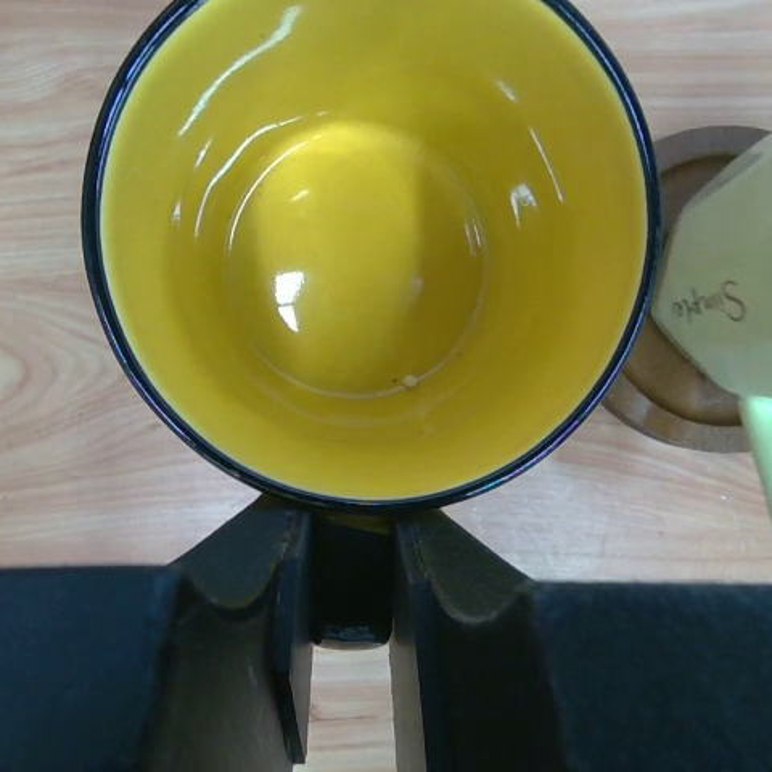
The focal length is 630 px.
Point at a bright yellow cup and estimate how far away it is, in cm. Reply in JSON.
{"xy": [370, 216], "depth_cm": 13.2}
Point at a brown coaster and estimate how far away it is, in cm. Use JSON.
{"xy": [663, 398], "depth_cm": 20.9}
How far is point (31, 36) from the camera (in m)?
0.213
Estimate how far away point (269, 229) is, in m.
0.130
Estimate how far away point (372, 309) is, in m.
0.134
